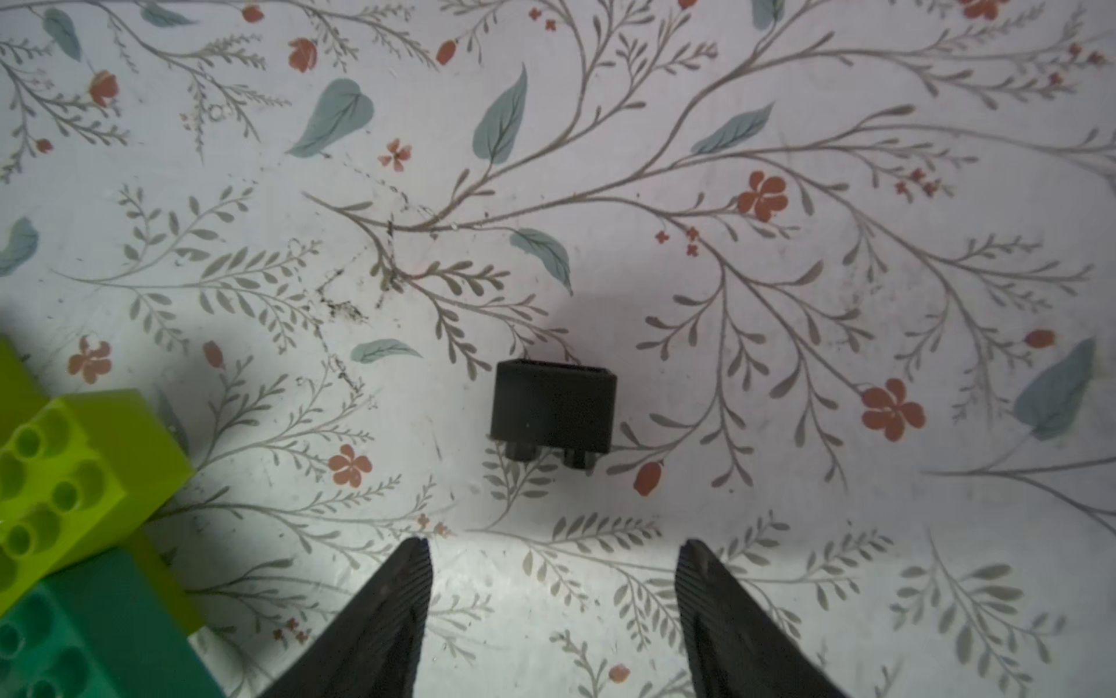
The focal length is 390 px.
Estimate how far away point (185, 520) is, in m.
0.141
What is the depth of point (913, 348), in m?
0.127
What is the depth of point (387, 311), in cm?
13.9
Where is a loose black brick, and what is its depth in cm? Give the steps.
Position in the image: (553, 410)
Edges: (492, 407), (613, 421)
Apparent size = √((613 - 492)² + (421 - 407)²) = 122 px
Physical size ≈ 3.3 cm
Depth = focal length · physical size / apparent size = 390 · 3.3 / 122 = 10.5 cm
